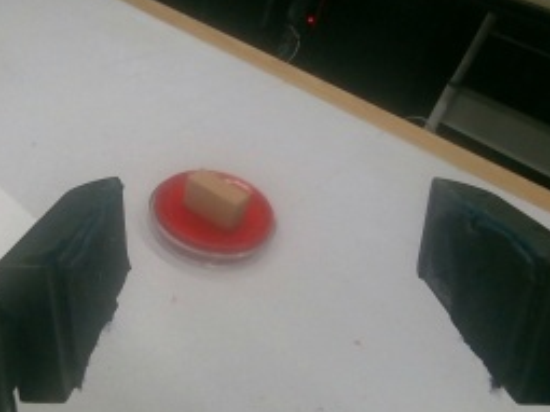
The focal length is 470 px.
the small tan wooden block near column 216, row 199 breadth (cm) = 2.4
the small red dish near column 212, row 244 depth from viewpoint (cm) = 26.6
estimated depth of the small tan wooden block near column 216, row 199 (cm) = 26.8
